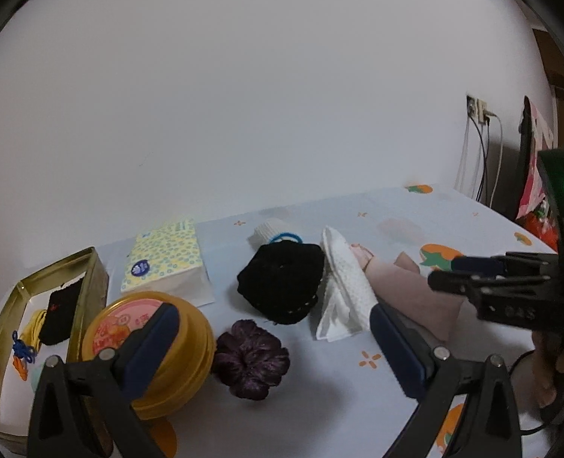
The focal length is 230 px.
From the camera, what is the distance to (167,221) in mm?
384

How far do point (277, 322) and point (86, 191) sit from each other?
0.403 m

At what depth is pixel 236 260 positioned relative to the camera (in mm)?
284

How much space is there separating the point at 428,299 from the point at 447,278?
37 millimetres

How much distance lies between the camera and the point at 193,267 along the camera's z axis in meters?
0.195

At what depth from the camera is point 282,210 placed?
1.357 ft

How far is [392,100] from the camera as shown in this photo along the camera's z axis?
39.3 cm

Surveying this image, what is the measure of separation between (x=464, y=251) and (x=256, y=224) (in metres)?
0.332

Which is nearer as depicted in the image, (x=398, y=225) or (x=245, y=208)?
(x=398, y=225)

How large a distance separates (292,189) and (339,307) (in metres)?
0.289

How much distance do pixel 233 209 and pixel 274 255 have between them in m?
0.226

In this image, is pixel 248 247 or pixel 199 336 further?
pixel 248 247

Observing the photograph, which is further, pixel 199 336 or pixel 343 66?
pixel 343 66

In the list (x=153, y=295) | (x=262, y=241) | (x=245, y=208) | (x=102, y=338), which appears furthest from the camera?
(x=245, y=208)

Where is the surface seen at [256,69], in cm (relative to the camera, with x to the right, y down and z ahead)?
(-3.9, -26.2, 30.8)

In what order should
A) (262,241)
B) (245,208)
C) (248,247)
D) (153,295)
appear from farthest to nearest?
(245,208)
(248,247)
(262,241)
(153,295)

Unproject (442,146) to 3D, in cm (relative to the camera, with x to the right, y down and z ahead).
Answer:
(44.0, -22.9, 48.6)

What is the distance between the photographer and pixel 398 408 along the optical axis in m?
0.106

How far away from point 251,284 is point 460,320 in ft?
0.674

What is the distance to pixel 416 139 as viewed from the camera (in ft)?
1.484

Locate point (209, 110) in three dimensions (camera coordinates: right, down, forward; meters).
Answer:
(-0.115, -0.192, 0.321)

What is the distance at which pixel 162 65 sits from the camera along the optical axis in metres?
0.258

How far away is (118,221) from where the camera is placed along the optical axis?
0.351 meters
